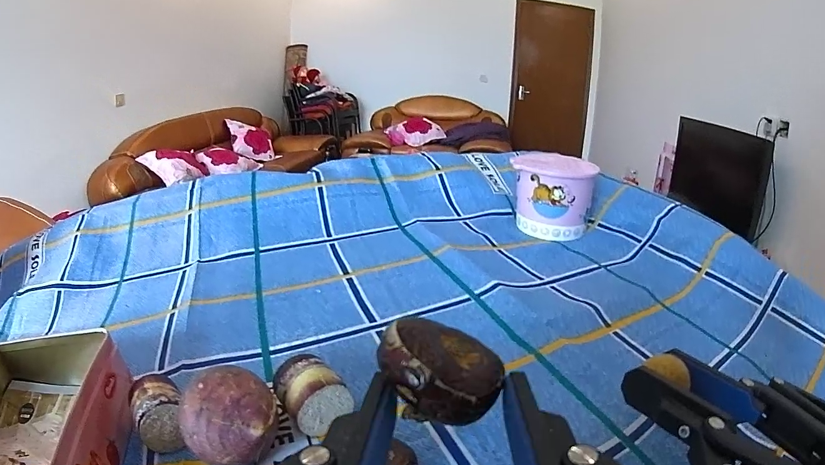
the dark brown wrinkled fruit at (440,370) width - 4 cm
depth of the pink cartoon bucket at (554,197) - 39 cm
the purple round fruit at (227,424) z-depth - 13 cm
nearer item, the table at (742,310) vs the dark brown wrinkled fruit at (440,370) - the dark brown wrinkled fruit
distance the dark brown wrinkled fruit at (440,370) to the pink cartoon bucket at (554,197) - 34 cm
